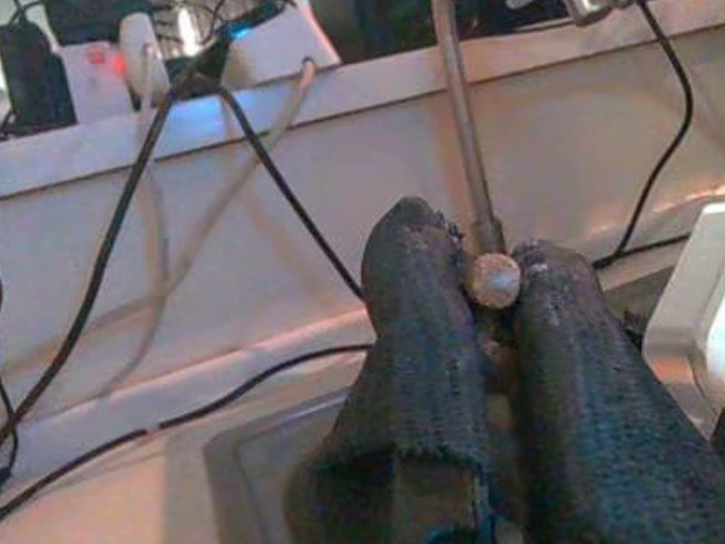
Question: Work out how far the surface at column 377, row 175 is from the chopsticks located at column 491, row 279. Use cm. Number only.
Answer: 54

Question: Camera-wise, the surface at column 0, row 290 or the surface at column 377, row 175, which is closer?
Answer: surface at column 0, row 290

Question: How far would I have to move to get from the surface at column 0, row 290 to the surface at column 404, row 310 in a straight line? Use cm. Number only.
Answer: 52

